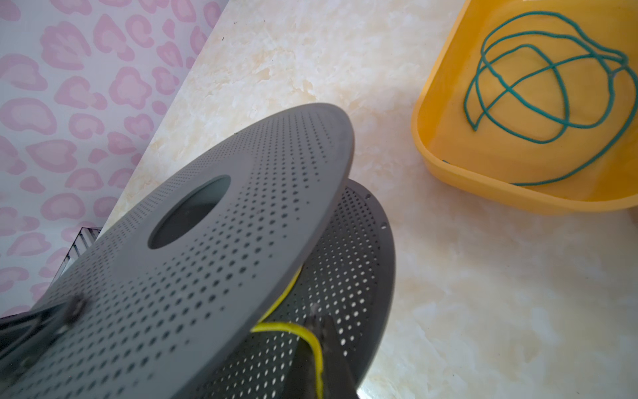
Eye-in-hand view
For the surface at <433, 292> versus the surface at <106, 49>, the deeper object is the surface at <106, 49>.
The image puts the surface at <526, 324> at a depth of 188 mm.
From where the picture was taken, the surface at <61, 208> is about 536 mm away.
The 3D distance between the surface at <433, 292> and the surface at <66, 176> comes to 778 mm.
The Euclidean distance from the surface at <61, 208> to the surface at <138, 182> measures 206 mm.
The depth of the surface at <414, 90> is 287 mm.
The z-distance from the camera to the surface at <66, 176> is 523 mm.
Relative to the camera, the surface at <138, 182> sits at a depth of 521 mm.
